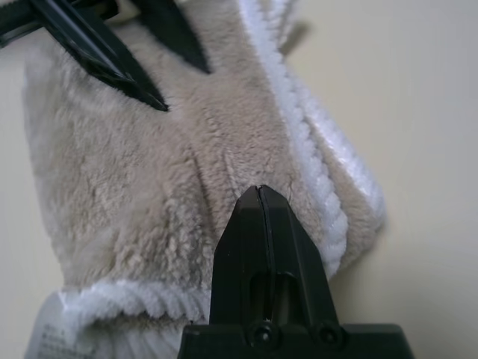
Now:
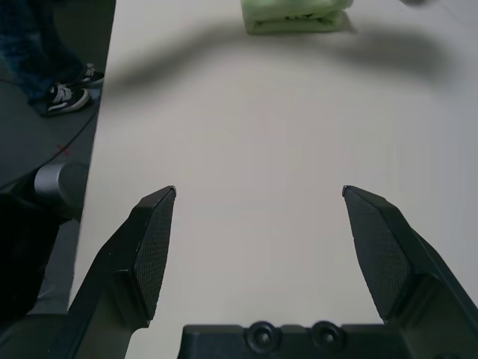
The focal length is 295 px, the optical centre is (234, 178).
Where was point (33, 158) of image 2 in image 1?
out of view
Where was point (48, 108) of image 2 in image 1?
out of view
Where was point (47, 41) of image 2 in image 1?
out of view
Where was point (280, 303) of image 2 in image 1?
out of view
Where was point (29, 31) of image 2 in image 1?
out of view
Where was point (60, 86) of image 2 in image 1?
out of view
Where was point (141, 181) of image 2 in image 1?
out of view
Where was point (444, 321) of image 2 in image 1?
on the gripper
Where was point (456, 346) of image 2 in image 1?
on the gripper
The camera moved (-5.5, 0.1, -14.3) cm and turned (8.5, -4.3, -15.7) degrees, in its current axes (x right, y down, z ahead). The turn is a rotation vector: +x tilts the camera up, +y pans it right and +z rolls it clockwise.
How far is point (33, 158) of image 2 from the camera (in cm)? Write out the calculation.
Match in image 1: out of view, so can't triangulate
Depth by eye ≈ 130.5 cm
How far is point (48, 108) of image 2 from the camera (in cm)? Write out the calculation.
Match in image 1: out of view, so can't triangulate
Depth by eye ≈ 135.4 cm
